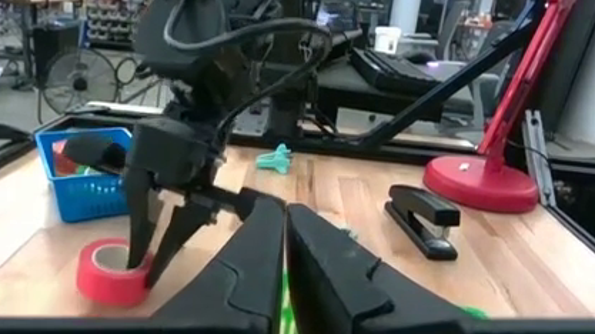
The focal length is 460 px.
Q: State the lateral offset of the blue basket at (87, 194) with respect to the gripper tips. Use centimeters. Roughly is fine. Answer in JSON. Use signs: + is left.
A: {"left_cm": 16}
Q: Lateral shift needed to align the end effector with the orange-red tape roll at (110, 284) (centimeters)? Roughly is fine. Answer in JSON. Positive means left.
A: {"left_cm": 11}
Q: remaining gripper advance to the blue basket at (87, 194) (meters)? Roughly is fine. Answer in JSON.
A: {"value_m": 0.31}
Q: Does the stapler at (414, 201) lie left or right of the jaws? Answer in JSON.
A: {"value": "right"}
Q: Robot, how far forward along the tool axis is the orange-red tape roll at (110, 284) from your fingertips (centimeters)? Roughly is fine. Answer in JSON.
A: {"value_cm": 20}
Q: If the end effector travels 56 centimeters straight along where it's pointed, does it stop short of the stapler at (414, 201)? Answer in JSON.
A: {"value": false}
